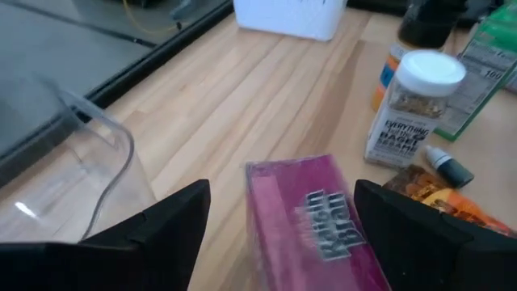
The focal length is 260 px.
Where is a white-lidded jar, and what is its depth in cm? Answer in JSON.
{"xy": [412, 105], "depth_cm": 20.5}
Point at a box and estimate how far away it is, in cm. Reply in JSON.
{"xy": [311, 218], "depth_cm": 11.0}
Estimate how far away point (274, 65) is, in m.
0.390
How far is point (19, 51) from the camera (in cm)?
204.2
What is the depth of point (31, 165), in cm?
27.8
